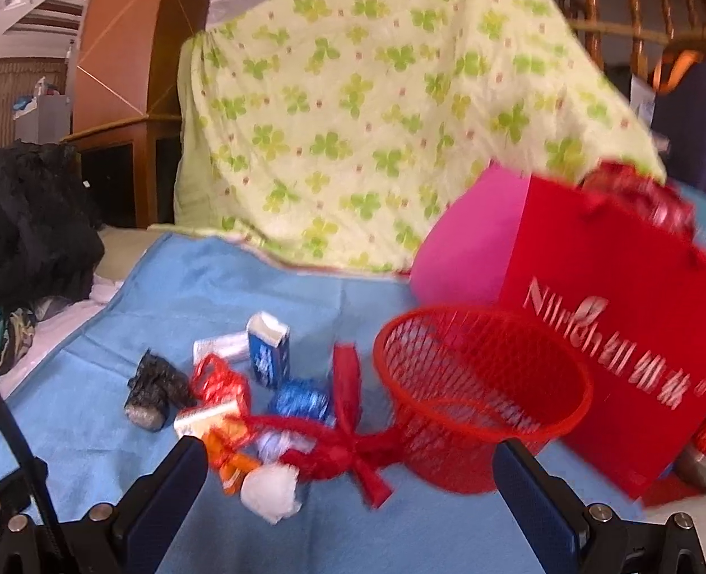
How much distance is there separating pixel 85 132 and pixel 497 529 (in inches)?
58.74

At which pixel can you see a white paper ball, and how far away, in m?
[272,494], 0.267 m

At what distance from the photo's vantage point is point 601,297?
30.6cm

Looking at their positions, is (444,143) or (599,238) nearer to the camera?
(599,238)

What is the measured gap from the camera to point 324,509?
0.952ft

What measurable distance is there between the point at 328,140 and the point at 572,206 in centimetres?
87.5

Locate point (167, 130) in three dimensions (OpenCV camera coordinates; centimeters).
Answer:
(-64.2, -57.9, 100.5)

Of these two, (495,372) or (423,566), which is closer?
(423,566)

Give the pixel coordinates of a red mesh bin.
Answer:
(477, 396)

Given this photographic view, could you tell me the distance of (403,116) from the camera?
100.2 cm

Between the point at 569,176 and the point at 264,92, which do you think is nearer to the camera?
the point at 569,176

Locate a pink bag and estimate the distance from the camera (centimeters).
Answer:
(465, 239), 60.2 centimeters

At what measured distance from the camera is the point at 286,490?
27.1cm

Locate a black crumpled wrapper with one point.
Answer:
(154, 390)

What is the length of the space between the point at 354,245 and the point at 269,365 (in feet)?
2.167

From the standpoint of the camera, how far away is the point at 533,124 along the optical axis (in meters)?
0.621

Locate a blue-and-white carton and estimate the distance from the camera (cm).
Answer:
(269,354), 39.9 cm

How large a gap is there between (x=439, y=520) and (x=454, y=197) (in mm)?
801

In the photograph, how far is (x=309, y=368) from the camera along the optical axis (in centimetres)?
53.9

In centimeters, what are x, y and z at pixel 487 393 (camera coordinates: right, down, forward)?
(18.9, 14.3, 43.9)

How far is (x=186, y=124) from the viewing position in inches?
39.07

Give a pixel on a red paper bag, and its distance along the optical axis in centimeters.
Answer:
(633,323), 27.4 centimeters

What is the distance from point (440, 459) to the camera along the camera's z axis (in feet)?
0.903
